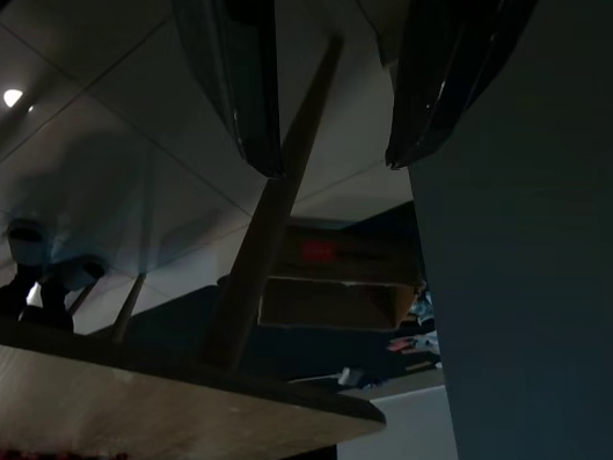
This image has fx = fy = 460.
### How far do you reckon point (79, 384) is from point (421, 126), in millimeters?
Approximately 354 mm.

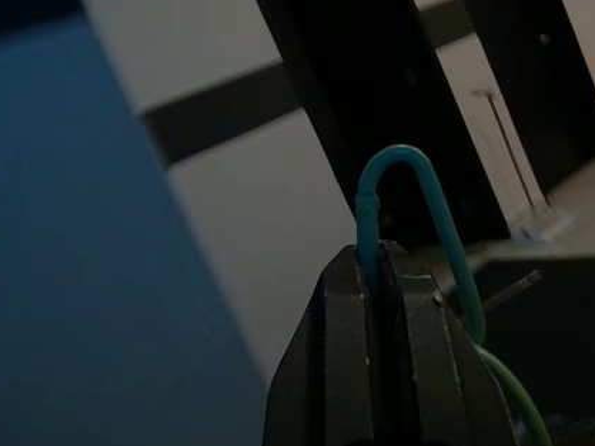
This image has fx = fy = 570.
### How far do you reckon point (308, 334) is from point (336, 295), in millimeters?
Approximately 8 mm.

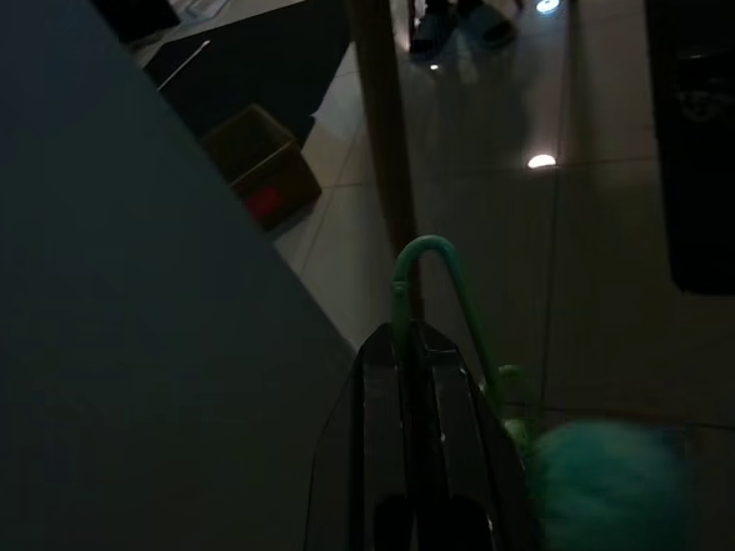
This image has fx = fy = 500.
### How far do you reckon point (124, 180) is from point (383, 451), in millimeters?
Approximately 437 mm.

